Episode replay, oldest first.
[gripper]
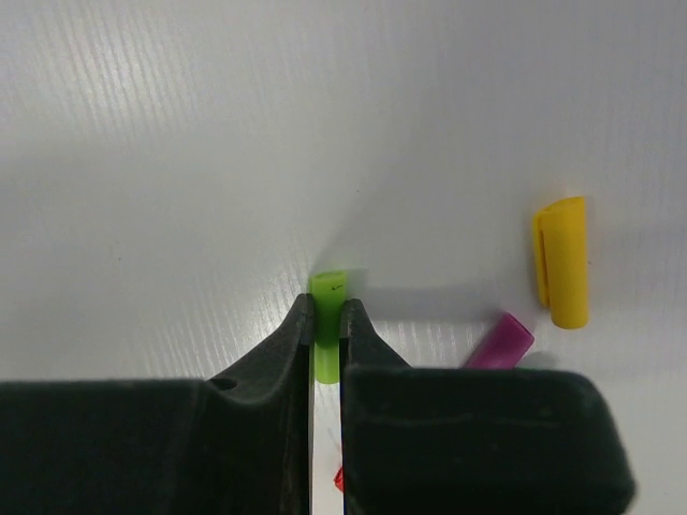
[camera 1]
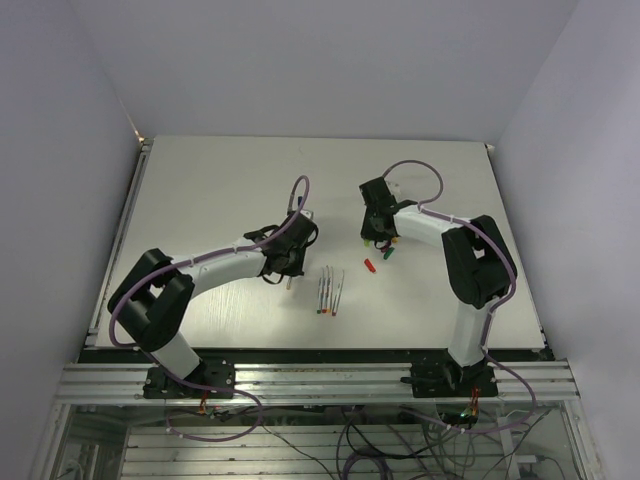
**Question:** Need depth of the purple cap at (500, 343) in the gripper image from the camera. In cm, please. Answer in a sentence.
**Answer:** From the lens, the purple cap at (500, 343) in the gripper image is about 14.0 cm away.

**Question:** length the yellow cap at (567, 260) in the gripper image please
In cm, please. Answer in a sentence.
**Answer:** Based on the photo, the length of the yellow cap at (567, 260) in the gripper image is estimated at 4.1 cm.

